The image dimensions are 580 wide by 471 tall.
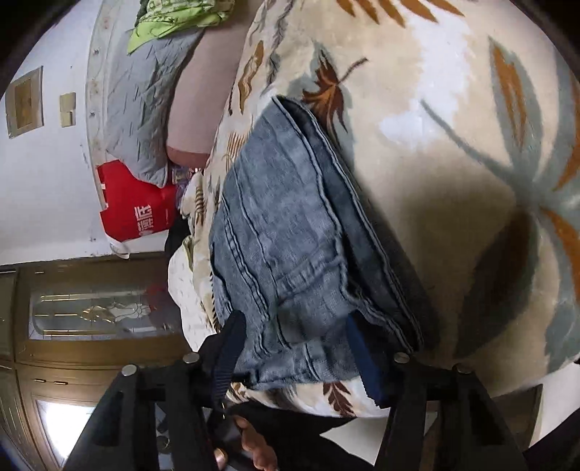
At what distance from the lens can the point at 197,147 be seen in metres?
0.63

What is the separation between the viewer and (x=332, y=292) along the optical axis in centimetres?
12.0

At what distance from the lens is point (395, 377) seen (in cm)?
6.8

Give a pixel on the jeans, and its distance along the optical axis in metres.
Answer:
(282, 225), 0.151 metres

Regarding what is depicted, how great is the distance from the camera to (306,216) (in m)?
0.13

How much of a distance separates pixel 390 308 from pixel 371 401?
10.0 cm

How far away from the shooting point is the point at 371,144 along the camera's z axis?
0.392ft

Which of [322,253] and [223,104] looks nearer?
[322,253]

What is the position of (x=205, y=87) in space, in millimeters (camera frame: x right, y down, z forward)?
(-249, -469, 459)

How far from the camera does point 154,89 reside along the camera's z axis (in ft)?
1.32

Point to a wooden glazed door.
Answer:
(90, 315)

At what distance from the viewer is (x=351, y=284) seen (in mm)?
113

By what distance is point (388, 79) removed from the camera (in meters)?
0.10

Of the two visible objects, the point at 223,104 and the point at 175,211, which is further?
the point at 175,211

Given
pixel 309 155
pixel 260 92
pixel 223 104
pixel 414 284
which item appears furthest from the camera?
pixel 223 104

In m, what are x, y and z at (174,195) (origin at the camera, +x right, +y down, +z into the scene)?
(-0.486, -0.237, 0.789)

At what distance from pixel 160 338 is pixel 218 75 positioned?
1311 mm

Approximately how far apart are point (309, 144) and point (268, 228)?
6.7cm

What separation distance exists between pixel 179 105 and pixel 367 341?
0.73 metres
